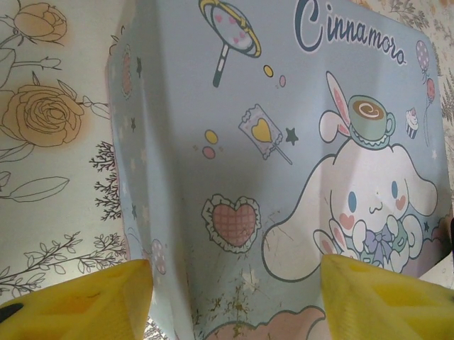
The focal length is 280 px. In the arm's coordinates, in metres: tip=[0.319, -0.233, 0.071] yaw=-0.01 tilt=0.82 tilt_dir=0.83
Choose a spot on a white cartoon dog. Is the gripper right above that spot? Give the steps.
White cartoon dog: at (358, 193)
Where the gripper would land: (234, 271)
Offset right in the picture ≈ 0.050 m
Offset up in the picture ≈ 0.026 m
Picture right, in the arm's axes = (cos(yaw), sin(yaw)) = (cos(-0.01), sin(-0.01)) = (1.000, -0.010)
Picture up, in the arm's axes = (-sin(yaw), cos(yaw)) = (0.010, 1.000)
Move = offset right × picture right + offset up × picture up = 0.050 × (1.000, -0.010) + 0.026 × (0.010, 1.000) = (0.050, 0.025) m
Target = tip + move = (0.319, -0.233) + (0.050, 0.025) = (0.369, -0.208) m
Length of the move = √(0.050² + 0.025²) = 0.056 m
Lined up (within 0.02 m)? 0.056 ≥ 0.02, so no
